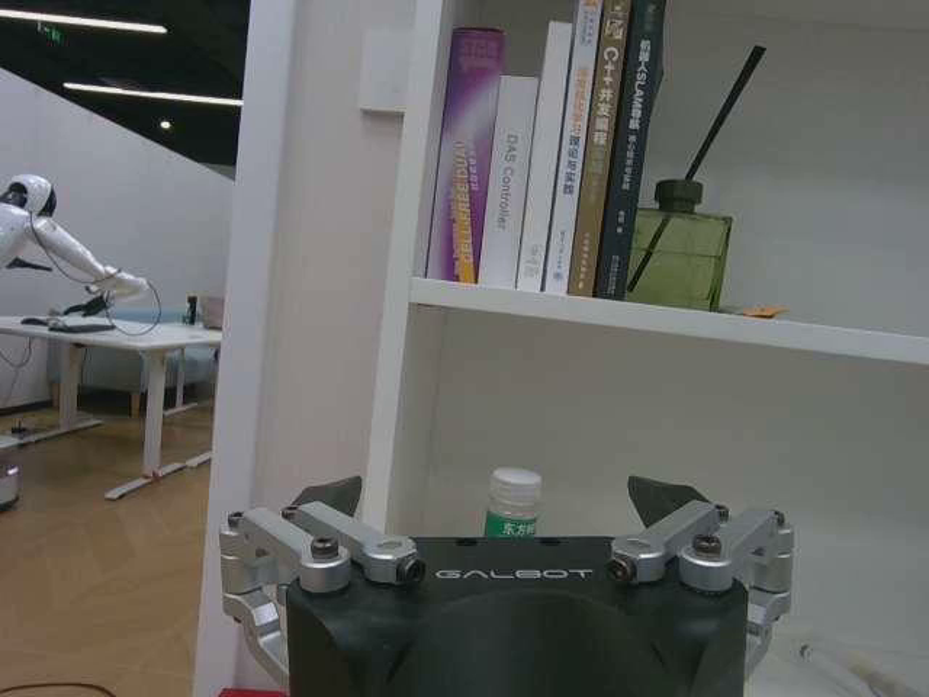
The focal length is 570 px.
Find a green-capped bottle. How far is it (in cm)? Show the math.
Pixel: (513, 501)
Edges: (489, 500), (537, 506)
Apparent size = √((537 − 489)² + (506 − 500)²) = 48 px
Real size ≈ 3.7 cm
Depth = focal length × real size / apparent size = 570 × 3.7 / 48 = 43.9 cm
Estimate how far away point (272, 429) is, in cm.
68.8
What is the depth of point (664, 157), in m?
0.617
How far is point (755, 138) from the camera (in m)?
0.608
